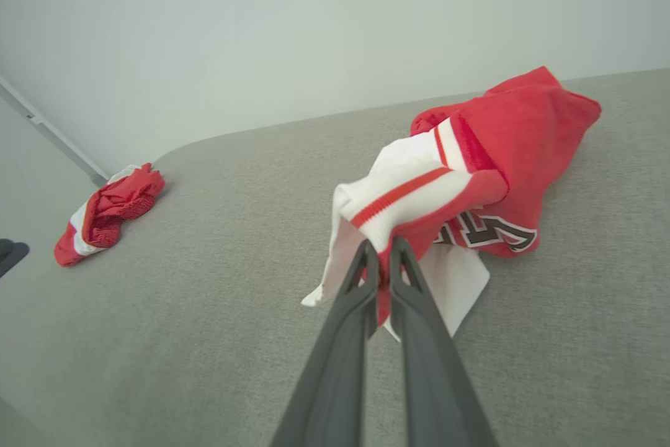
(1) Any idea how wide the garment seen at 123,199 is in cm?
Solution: About 5.6 cm.
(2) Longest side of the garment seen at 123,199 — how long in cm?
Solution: About 17.2 cm.
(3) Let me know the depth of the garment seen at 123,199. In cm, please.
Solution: About 40.6 cm.
